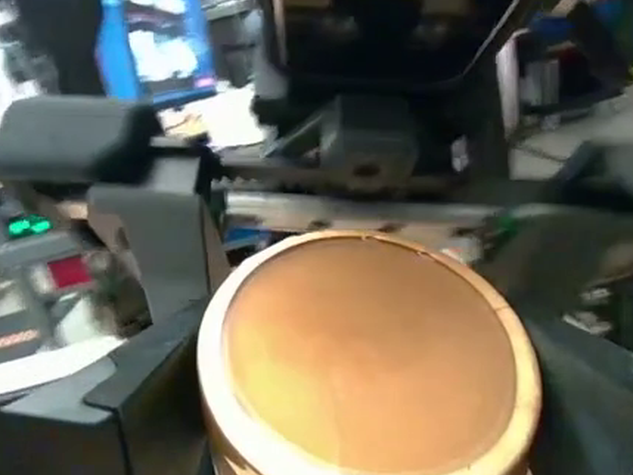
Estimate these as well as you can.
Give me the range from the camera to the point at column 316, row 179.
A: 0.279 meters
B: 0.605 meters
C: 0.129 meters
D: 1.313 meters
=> C: 0.129 meters
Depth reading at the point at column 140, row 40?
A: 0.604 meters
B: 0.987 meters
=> B: 0.987 meters
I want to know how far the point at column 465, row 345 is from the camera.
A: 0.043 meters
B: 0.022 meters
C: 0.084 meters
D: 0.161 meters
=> C: 0.084 meters
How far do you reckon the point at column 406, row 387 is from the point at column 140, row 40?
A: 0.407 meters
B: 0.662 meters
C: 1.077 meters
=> C: 1.077 meters
